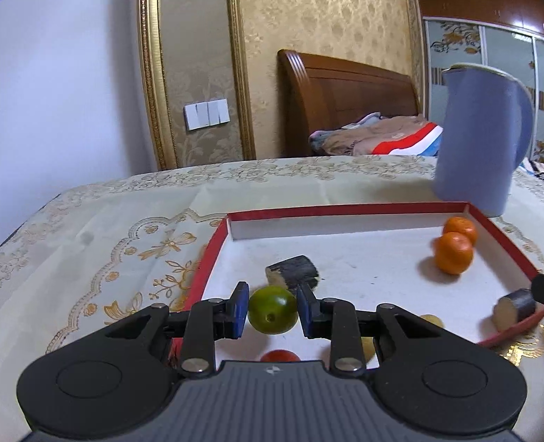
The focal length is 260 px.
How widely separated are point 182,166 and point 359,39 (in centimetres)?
152.4

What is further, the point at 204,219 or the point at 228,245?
the point at 204,219

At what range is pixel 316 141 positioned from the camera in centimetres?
109.8

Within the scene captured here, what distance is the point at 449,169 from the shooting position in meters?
0.345

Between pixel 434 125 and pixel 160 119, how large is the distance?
1848 millimetres

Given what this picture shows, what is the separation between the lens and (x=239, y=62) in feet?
2.880

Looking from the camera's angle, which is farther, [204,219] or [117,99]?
[117,99]

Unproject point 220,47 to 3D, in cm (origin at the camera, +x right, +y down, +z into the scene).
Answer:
(-19.4, -65.0, 81.2)

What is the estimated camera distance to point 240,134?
1008mm

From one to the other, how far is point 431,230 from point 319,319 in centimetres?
26.3

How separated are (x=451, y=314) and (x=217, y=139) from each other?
0.932m

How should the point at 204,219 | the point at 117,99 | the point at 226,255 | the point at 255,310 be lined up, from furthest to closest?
the point at 117,99, the point at 204,219, the point at 226,255, the point at 255,310

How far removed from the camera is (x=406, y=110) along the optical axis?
191.1cm

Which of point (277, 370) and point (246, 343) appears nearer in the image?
point (277, 370)

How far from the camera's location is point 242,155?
3.447 ft

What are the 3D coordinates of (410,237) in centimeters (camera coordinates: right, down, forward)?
(16.3, 1.9, 27.8)

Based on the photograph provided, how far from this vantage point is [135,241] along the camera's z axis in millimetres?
326

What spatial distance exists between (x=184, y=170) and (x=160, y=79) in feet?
1.300

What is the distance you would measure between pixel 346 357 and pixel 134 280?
25.9 centimetres

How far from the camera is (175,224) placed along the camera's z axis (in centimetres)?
35.8

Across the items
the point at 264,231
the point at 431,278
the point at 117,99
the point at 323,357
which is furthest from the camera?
the point at 117,99

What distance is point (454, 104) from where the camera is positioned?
305mm

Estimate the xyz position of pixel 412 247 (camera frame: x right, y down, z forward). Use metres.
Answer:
(0.158, 0.029, 0.264)
